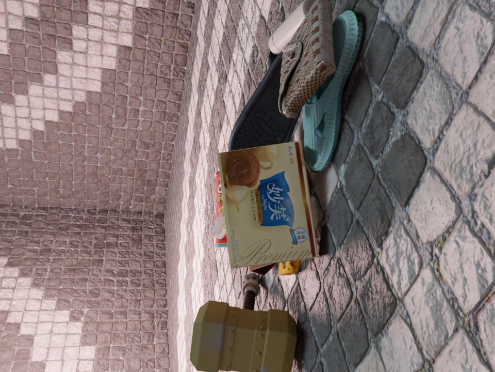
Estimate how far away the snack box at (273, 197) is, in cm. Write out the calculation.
Opposite edges: (258, 146), (275, 263)
True size across the line of sight ≈ 20.8 cm
Size in pixels = sqrt((275 - 258)^2 + (263 - 146)^2) = 118 px
Focal length ≈ 470 px
Depth = focal length * true size / size in pixels = 470 * 20.8 / 118 = 82.8 cm
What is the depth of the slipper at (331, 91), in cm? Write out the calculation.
Opposite edges: (348, 9), (309, 169)
True size across the line of sight ≈ 27.8 cm
Size in pixels = sqrt((348 - 309)^2 + (169 - 9)^2) = 165 px
Depth = focal length * true size / size in pixels = 470 * 27.8 / 165 = 79.2 cm
